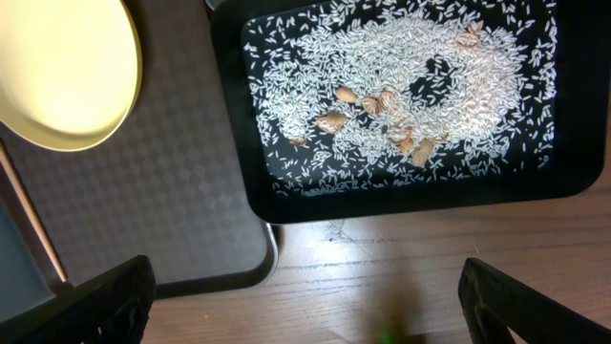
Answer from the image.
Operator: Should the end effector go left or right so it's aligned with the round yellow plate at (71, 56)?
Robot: Left
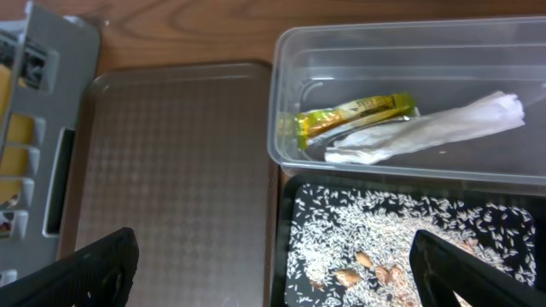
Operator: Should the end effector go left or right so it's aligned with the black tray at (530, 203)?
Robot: Right
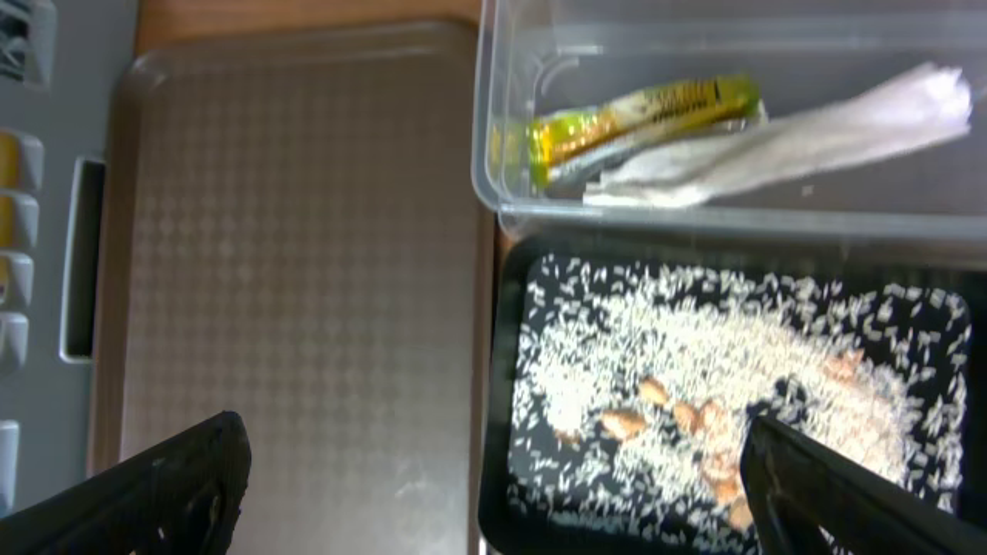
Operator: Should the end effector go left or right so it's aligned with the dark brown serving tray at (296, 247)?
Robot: Left
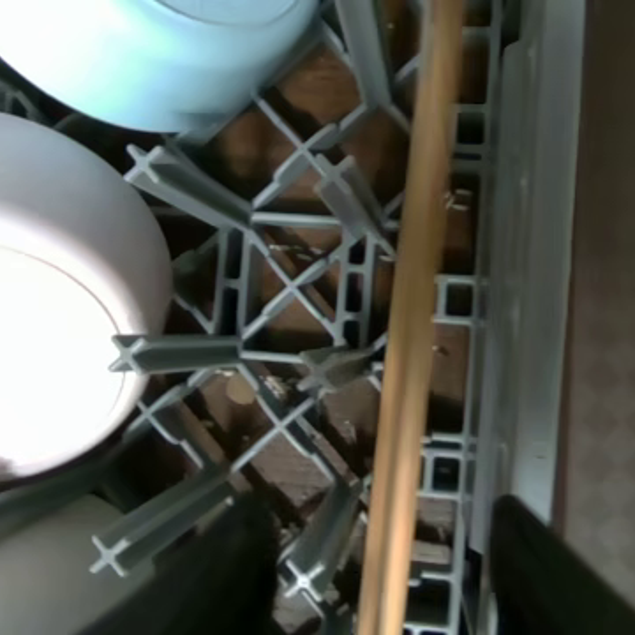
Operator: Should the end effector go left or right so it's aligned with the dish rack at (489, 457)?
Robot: Right
